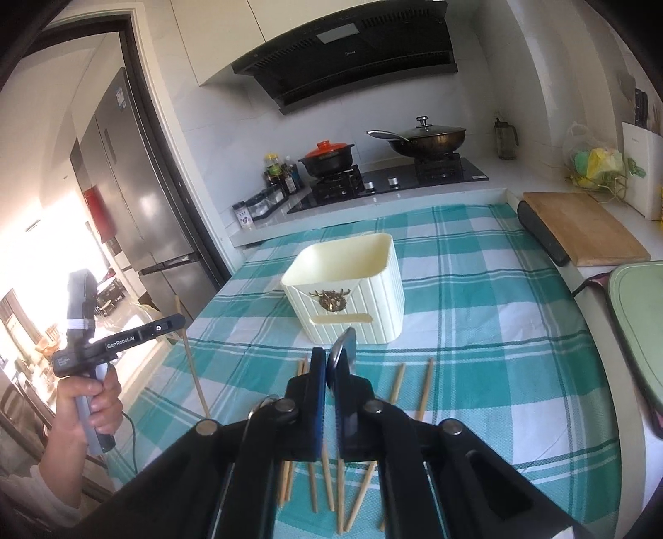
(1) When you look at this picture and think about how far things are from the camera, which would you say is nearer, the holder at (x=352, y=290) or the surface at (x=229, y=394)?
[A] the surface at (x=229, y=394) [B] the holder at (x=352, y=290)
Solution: B
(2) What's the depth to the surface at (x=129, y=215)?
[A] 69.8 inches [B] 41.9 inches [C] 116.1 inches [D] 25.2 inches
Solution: B
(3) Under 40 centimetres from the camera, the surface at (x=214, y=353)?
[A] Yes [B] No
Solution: B
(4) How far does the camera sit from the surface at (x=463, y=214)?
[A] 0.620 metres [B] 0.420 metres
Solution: A
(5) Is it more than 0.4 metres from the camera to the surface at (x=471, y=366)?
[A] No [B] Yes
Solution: A
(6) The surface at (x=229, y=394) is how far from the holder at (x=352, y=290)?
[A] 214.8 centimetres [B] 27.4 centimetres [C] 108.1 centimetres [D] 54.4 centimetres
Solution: B
